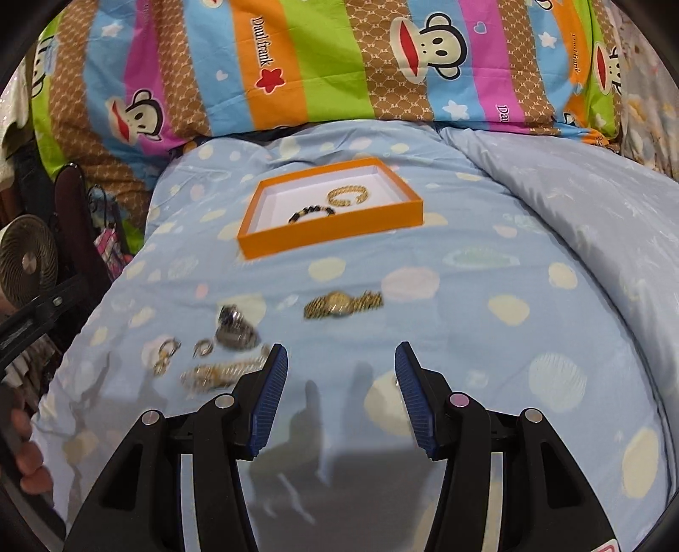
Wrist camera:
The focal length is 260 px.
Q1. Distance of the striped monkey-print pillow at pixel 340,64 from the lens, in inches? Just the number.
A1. 17.1

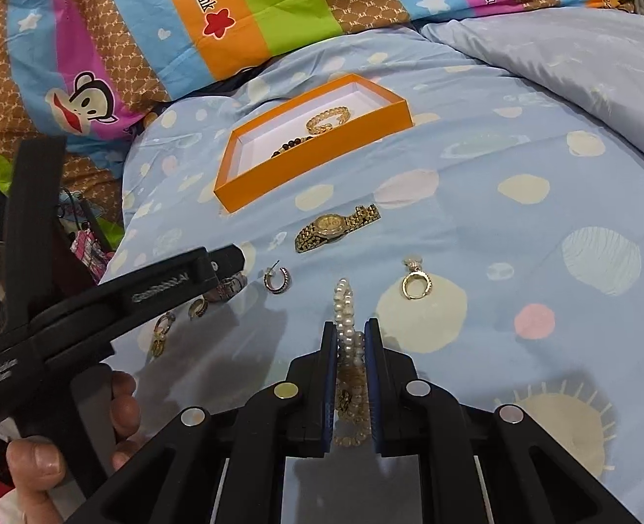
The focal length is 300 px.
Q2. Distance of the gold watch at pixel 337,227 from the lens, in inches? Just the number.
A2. 8.1

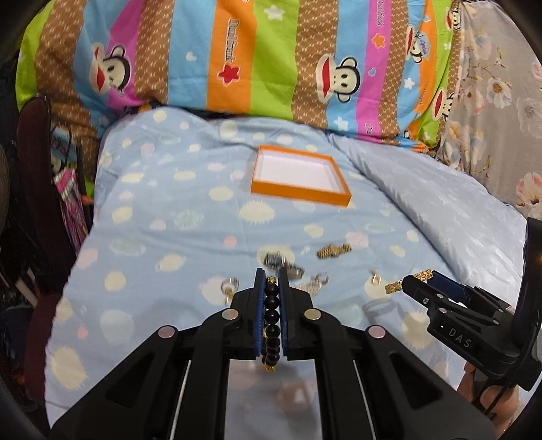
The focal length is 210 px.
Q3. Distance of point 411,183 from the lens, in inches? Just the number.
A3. 20.0

